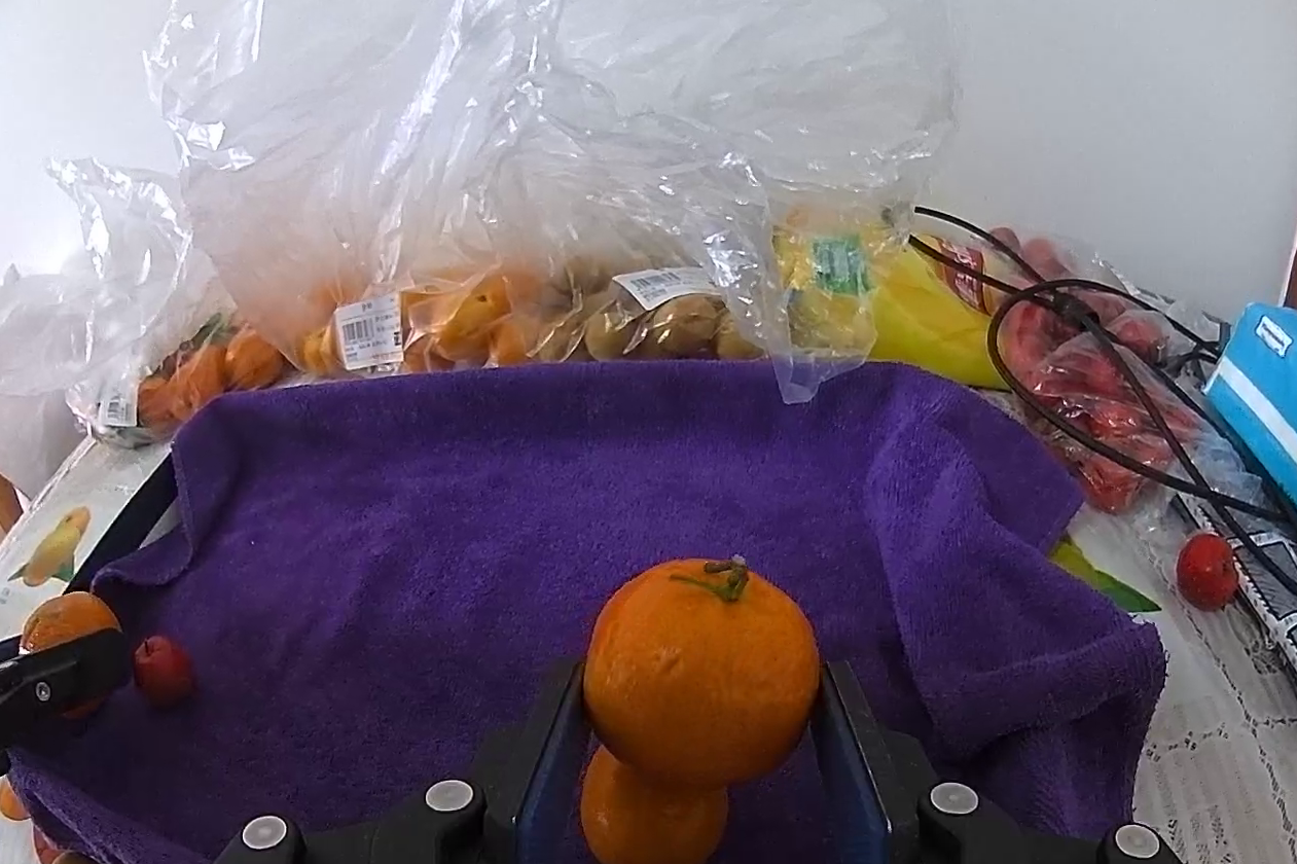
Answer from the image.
1. If this photo were flipped left-to-right, on which side would the purple towel at (371,579) appear, left or right?
Right
2. Which half of the photo would you search to find the part of the purple towel at (371,579), left or right?
Left
